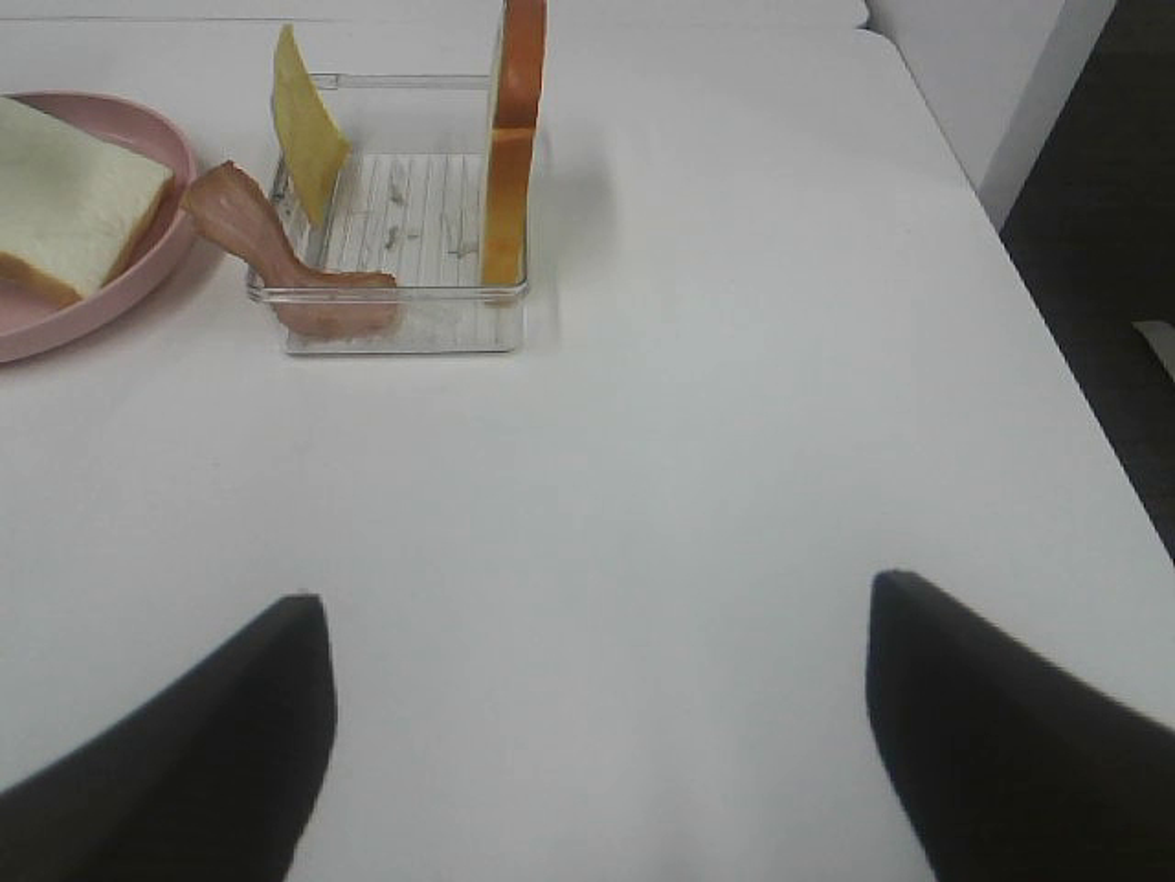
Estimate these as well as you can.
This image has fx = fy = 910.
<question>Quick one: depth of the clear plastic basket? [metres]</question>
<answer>0.545</answer>
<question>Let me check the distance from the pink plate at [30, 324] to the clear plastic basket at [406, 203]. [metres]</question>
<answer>0.207</answer>
